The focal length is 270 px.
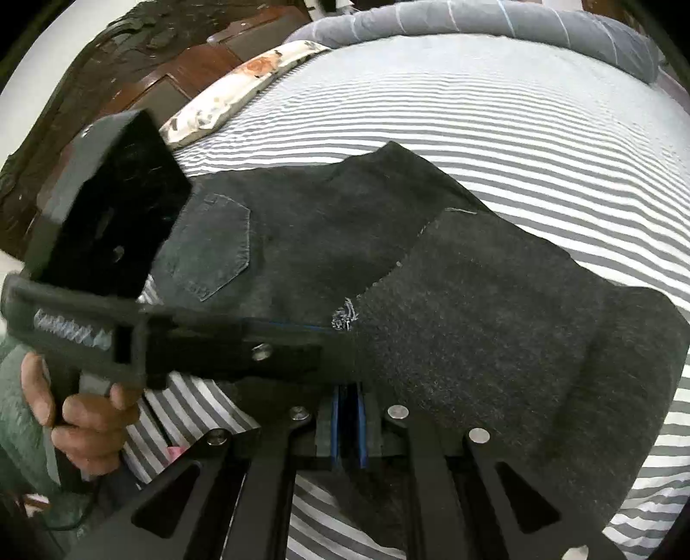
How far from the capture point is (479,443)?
0.063 meters

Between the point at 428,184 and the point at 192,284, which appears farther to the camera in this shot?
the point at 192,284

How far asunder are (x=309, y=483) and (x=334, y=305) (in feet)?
0.388

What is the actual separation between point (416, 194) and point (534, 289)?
4.13 inches

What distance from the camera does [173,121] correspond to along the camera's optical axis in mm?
547

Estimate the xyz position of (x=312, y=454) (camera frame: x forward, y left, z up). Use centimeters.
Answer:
(6.8, 0.9, -4.8)

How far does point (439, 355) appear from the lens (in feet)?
0.441

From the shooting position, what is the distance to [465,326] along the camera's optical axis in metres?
0.135

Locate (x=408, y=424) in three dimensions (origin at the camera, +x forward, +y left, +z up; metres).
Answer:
(0.077, -0.021, -0.043)

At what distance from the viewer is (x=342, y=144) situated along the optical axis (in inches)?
10.49

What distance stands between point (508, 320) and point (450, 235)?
0.212ft

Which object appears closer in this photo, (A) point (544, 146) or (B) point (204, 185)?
(A) point (544, 146)

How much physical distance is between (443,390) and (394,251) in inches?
3.64

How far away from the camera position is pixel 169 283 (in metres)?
0.268

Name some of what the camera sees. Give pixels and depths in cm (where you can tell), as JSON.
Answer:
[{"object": "floral cushion", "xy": [233, 90], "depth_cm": 50.5}, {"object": "five-sided back pocket", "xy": [211, 245], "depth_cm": 25.2}, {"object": "grey pillow", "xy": [495, 21]}]

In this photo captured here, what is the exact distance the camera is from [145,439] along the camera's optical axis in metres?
0.157

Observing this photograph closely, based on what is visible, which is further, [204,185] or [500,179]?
[204,185]

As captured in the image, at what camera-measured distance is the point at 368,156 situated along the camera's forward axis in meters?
0.214
